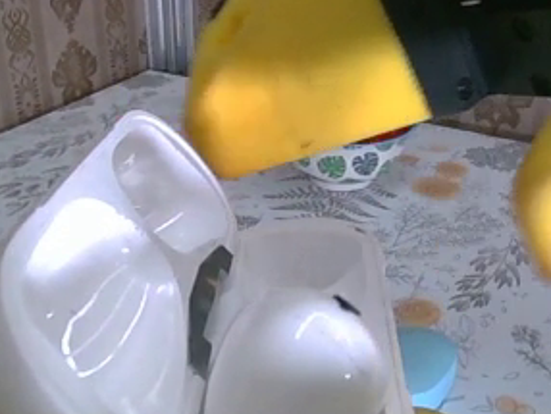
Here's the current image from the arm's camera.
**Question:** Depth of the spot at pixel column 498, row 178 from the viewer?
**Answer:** Roughly 63.3 cm.

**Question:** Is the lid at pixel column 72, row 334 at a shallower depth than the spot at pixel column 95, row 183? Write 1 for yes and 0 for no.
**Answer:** 1

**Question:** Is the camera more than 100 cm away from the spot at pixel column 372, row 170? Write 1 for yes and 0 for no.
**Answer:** 0

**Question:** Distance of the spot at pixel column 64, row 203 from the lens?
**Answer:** Roughly 7.1 cm.

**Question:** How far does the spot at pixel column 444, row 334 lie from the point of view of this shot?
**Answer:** Roughly 40.3 cm.

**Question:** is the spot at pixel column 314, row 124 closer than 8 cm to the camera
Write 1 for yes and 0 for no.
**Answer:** 0

